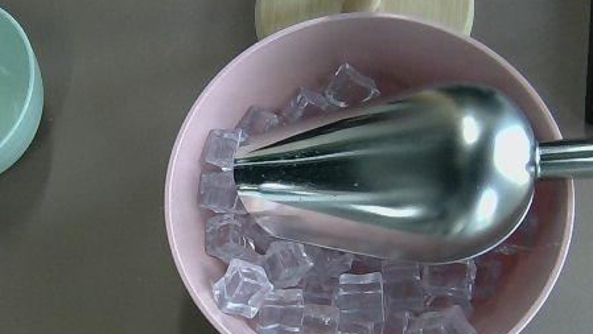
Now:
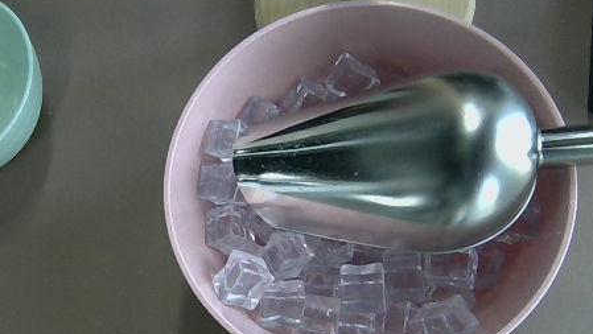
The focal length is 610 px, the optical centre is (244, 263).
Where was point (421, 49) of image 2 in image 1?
[421, 61]
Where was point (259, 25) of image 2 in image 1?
[260, 35]
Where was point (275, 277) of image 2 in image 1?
[274, 286]
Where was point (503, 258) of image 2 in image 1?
[501, 268]
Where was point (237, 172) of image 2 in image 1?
[237, 181]
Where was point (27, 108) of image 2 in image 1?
[28, 115]
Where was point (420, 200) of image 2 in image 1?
[419, 210]
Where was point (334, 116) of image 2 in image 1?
[334, 127]
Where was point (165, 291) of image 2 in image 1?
[164, 298]
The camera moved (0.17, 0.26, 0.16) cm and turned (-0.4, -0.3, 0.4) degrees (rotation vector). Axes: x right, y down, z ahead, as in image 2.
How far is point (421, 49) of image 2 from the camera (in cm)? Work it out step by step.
Same point in image 1: (421, 61)
Lens distortion: small
With the camera's turn undone = (421, 61) rotated by (0.4, 0.3, -0.4) degrees = (423, 55)
Disparity in y = 55 - 49 = 6 px, too small to triangulate
Estimated depth ≈ 33.4 cm
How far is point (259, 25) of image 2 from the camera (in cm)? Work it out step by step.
Same point in image 1: (260, 35)
Lens distortion: small
With the camera's turn undone = (260, 35) rotated by (0.4, 0.3, -0.4) degrees = (262, 30)
Disparity in y = 30 - 25 = 5 px, too small to triangulate
Estimated depth ≈ 43.1 cm
